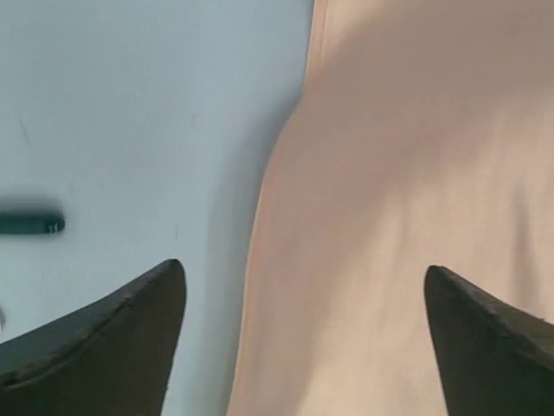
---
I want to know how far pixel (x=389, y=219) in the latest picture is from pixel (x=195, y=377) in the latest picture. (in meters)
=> 0.157 m.
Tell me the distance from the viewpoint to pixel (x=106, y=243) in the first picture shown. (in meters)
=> 0.299 m.
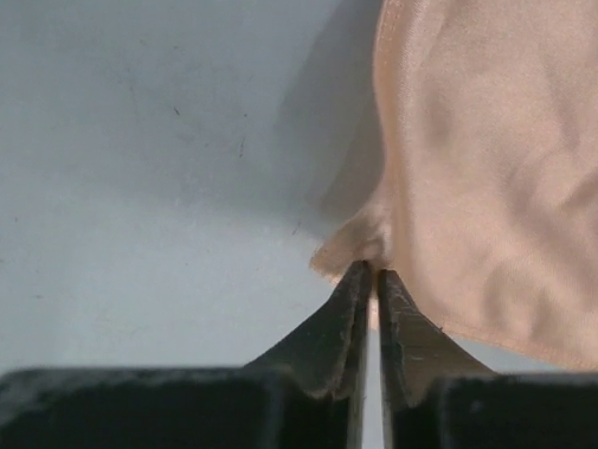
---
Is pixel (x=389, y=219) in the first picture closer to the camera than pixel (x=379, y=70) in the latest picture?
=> No.
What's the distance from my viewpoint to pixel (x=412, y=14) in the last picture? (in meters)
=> 0.136 m.
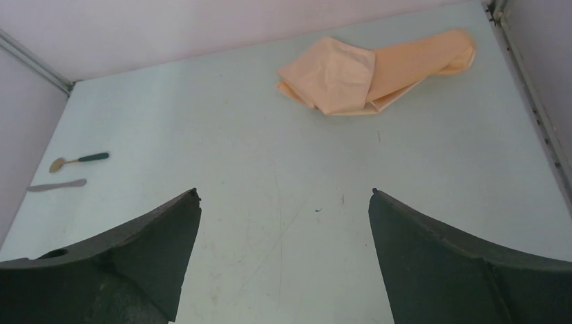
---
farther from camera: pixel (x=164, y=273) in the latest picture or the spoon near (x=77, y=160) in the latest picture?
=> The spoon near (x=77, y=160) in the latest picture.
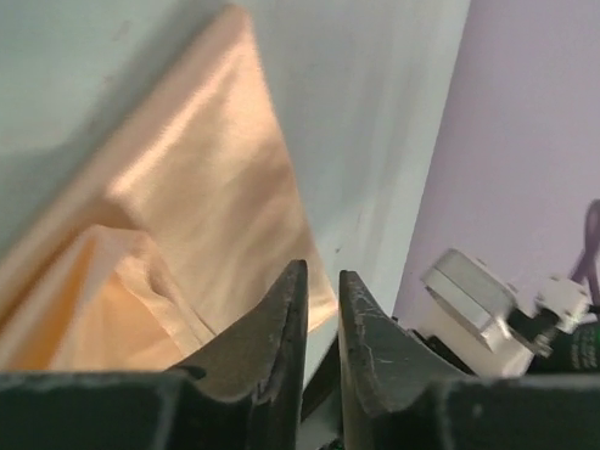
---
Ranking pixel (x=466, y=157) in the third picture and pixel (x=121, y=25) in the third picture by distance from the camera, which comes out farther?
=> Pixel (x=121, y=25) in the third picture.
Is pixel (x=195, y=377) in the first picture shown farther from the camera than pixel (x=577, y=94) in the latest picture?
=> No.
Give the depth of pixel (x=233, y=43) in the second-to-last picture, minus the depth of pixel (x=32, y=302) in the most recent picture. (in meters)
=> 0.614 m.
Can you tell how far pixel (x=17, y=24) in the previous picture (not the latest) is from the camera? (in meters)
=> 0.746 m.
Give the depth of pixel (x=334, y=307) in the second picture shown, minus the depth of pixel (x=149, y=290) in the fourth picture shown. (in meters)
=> -0.088 m.
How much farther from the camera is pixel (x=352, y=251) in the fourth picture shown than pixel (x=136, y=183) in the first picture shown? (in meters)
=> 0.199 m.
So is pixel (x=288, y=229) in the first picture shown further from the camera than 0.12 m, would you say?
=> Yes.
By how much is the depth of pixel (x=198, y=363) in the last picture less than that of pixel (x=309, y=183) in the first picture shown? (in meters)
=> 0.198 m.
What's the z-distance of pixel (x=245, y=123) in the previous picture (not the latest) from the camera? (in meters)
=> 0.652 m.
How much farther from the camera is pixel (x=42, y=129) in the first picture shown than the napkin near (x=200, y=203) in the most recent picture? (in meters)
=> 0.074 m.
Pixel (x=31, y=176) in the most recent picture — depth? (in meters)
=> 0.145 m.
